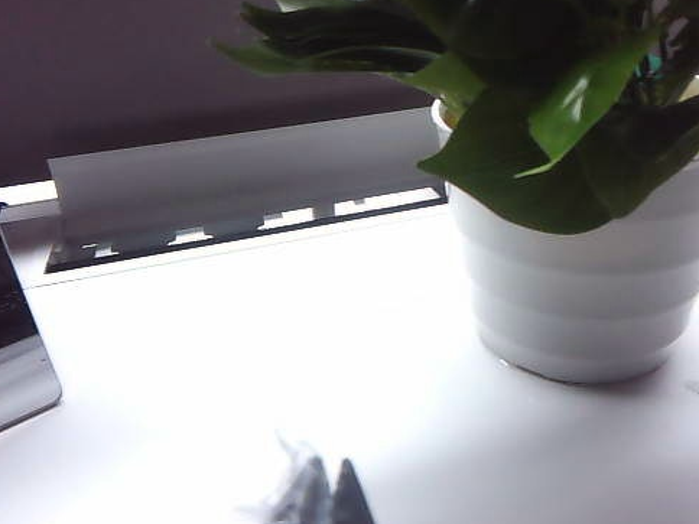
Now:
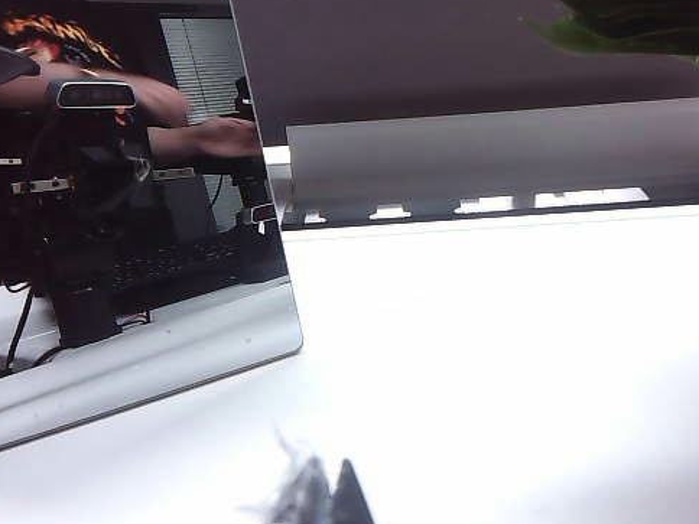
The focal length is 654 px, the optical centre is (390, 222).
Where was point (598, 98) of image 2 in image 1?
[374, 108]
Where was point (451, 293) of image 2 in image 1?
[231, 315]
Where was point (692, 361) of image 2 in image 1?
[452, 348]
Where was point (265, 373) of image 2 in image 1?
[19, 432]
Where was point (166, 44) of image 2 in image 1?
out of view
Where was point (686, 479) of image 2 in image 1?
[440, 461]
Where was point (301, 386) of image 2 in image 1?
[59, 439]
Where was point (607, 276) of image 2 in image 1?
[383, 277]
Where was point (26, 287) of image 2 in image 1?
out of view
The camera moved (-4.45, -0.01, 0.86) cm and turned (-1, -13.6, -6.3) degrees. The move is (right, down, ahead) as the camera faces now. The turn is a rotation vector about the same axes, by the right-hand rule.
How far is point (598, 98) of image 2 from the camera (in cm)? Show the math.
Match in image 1: (374, 108)
Lens distortion: small
Without the rotation = (374, 108) rotated by (1, 13.6, 6.3) degrees = (545, 101)
Disparity in x = 545 - 598 = -53 px
Pixels from centre = 545 - 390 = 155 px
Depth = (focal length * move right - pixels from centre * move ahead) / disparity = (654 * (-4.45) - 155 * 0.86) / (-53) = (-2910.3 - 133.3) / (-53) = -3043.6 / (-53) = 57.4 cm
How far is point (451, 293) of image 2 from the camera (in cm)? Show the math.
Match in image 1: (231, 315)
Lens distortion: small
Without the rotation = (231, 315) rotated by (1, 13.6, 6.3) degrees = (381, 292)
Disparity in x = 381 - 451 = -70 px
Pixels from centre = 381 - 390 = -9 px
Depth = (focal length * move right - pixels from centre * move ahead) / disparity = (654 * (-4.45) - (-9) * 0.86) / (-70) = (-2910.3 - (-7.74)) / (-70) = -2902.56 / (-70) = 41.5 cm
